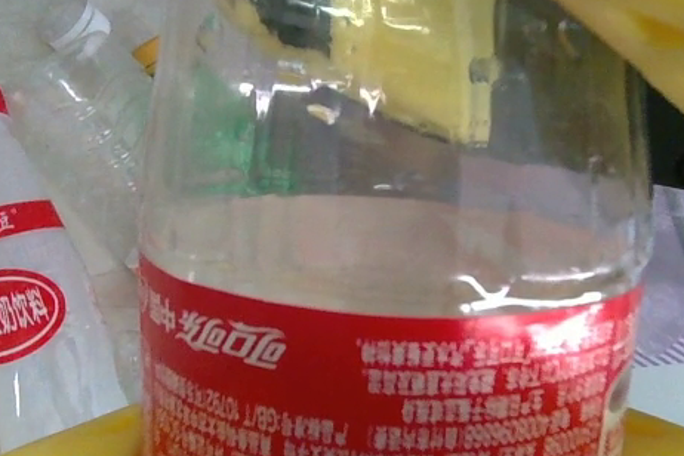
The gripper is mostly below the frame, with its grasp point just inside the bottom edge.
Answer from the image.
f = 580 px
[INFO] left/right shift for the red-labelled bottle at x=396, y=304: right 0.1 centimetres
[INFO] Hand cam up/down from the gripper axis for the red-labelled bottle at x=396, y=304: up
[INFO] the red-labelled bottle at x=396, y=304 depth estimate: 4.7 centimetres
